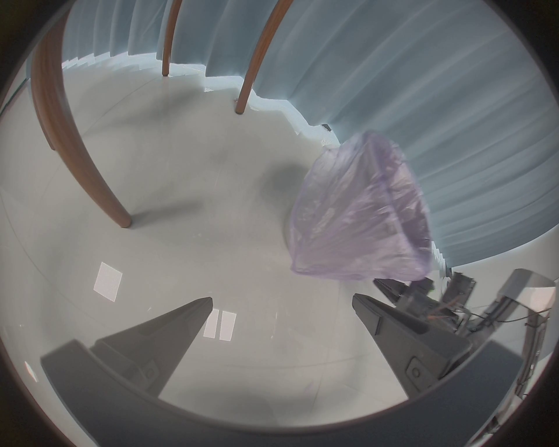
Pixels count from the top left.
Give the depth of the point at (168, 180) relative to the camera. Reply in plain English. That's 25.5 centimetres.
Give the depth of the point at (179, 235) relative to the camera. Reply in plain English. That's 24.2 centimetres.
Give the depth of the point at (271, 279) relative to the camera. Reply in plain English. That's 29.8 centimetres.
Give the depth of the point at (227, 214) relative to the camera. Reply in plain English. That's 29.6 centimetres.
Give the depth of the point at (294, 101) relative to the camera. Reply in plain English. That's 47.7 centimetres.
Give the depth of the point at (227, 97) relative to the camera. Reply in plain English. That's 39.1 centimetres.
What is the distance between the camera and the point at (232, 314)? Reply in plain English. Looks like 24.3 centimetres.
